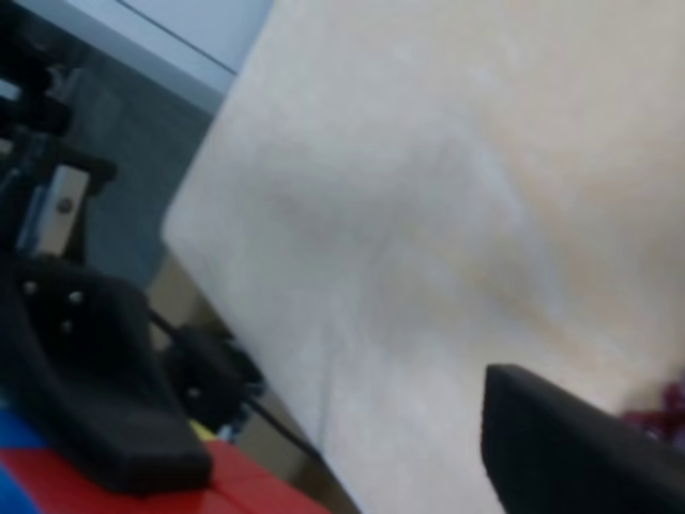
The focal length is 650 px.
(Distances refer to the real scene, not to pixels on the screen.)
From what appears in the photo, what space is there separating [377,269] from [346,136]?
12.4 centimetres

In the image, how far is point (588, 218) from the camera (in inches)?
14.20

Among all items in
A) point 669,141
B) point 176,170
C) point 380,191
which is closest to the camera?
point 669,141

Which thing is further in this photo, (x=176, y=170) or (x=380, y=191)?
(x=176, y=170)

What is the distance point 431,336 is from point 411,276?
0.154 ft

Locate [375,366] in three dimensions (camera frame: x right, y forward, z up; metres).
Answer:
(0.018, 0.438, -0.064)

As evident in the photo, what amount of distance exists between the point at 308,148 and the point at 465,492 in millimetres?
303

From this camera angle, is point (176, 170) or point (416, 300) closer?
point (416, 300)

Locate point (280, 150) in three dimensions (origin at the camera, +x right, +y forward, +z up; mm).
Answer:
(-58, 562, 103)

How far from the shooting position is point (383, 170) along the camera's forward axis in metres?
0.487

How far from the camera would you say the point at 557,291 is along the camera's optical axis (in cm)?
36.1

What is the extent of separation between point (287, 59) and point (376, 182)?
0.181m

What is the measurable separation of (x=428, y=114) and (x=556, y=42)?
9.9 cm

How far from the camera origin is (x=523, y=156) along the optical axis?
404 mm

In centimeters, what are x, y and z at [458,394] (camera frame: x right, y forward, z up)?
(6.5, 38.9, -7.3)

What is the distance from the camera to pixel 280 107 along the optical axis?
22.71 inches

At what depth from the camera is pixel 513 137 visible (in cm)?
41.5

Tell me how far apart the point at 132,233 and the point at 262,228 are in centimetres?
184.6

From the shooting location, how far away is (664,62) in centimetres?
35.2

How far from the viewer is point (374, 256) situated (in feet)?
1.543

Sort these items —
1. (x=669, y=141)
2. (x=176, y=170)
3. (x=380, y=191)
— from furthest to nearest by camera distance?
(x=176, y=170) > (x=380, y=191) > (x=669, y=141)

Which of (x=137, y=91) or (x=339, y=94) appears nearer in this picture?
(x=339, y=94)

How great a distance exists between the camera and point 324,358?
473mm
